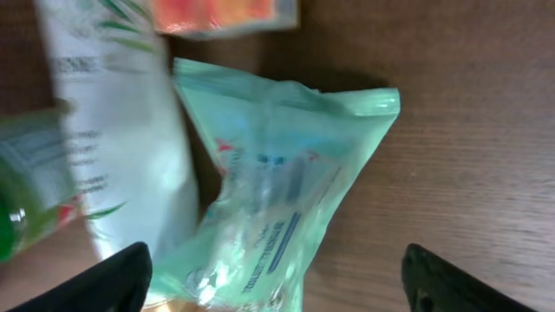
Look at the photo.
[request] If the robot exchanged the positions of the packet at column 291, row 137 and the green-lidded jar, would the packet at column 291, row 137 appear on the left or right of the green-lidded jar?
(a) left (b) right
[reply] a
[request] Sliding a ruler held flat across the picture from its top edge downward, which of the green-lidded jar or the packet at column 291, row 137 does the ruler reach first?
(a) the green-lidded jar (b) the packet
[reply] b
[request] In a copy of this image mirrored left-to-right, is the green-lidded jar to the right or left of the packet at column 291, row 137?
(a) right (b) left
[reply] a
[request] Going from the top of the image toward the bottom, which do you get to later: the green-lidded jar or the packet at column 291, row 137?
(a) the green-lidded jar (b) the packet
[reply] a
